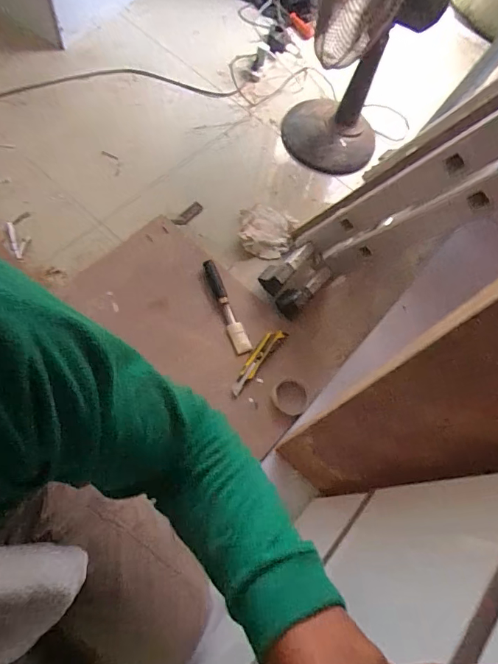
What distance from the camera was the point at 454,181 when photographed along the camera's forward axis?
0.733 m

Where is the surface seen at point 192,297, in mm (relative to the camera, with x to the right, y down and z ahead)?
(-137, -85, 1047)

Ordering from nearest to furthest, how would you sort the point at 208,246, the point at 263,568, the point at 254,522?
the point at 263,568 < the point at 254,522 < the point at 208,246

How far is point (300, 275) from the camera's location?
111.4 cm

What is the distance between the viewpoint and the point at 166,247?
1.106 metres

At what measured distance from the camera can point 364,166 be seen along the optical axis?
1.329 m

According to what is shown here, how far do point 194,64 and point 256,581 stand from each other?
1.677m

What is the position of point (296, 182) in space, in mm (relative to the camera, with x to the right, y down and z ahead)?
(142, -447, 1289)

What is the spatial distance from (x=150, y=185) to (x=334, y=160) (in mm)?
577

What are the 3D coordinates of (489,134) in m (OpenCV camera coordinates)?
(0.355, -0.292, 0.635)

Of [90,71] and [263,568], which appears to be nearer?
[263,568]

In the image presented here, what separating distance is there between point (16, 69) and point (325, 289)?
113.9 centimetres

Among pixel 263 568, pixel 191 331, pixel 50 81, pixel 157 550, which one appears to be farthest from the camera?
pixel 50 81

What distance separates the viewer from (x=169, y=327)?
1.022 meters

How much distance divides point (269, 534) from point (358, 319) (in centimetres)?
81.9

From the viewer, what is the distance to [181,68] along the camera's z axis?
154.1 cm

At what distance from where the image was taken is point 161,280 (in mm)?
1053

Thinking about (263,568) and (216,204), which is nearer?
(263,568)

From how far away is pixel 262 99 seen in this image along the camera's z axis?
4.547ft

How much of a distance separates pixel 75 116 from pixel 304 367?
1.057 m

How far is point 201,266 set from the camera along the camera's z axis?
3.554ft

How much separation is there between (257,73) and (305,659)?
1571 mm

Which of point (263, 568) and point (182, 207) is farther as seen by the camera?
point (182, 207)
